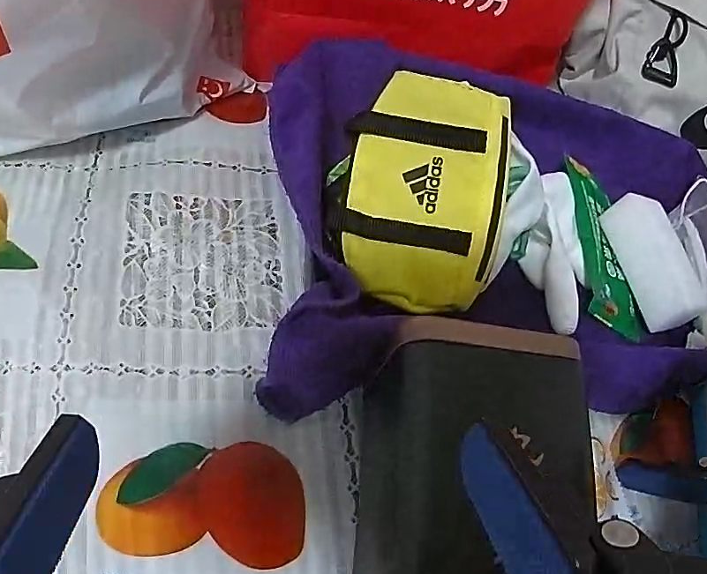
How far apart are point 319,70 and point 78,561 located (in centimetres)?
27.9

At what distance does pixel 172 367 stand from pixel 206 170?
117mm

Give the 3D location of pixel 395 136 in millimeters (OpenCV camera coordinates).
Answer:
(20, -69, 242)

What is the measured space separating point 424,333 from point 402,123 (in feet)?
0.340

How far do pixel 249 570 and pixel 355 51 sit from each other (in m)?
0.289

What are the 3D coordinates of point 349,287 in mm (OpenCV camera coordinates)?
(-1, 0, 216)

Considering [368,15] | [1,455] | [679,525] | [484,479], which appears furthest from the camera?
[368,15]

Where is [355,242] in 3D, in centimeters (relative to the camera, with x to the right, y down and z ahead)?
(0.1, -2.0, 24.6)

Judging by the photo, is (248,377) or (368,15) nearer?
(248,377)

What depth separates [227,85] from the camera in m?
0.318

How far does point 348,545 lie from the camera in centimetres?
20.1

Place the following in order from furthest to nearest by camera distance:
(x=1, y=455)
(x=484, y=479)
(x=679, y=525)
(x=679, y=525), (x=1, y=455), (x=484, y=479)

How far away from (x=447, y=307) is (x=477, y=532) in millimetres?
108

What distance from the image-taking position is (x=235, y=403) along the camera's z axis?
0.221 metres

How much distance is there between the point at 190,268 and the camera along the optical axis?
0.250 meters

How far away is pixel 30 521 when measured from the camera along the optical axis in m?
0.072

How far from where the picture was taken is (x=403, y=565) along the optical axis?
5.91 inches

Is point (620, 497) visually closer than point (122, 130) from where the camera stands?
Yes

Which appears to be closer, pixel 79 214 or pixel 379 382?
pixel 379 382

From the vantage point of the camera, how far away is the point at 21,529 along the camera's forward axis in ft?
0.225

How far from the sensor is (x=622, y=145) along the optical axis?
0.377 m

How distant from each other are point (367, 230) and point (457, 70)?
16.2 cm

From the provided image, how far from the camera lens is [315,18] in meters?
0.307
